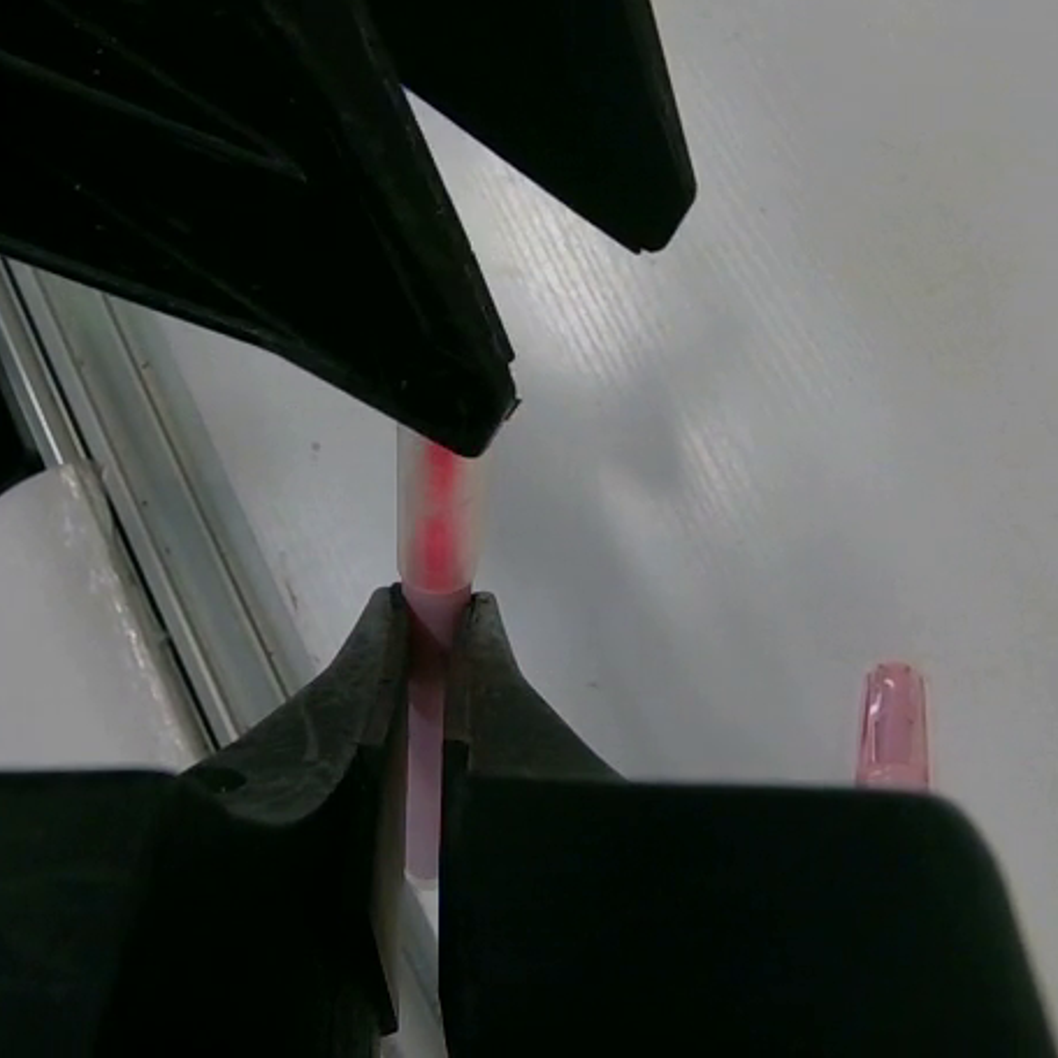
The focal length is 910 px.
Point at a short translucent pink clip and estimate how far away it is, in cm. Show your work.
Pixel: (894, 727)
Opposite edges: (861, 726), (926, 726)
Size in the image = 926 - 861 = 65 px
Real size ≈ 2.4 cm
Depth = focal length · real size / size in the image = 910 · 2.4 / 65 = 33.6 cm
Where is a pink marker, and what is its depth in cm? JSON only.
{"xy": [439, 513], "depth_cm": 13.0}
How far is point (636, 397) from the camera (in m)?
0.382
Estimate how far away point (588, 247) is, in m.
0.392
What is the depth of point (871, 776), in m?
0.343
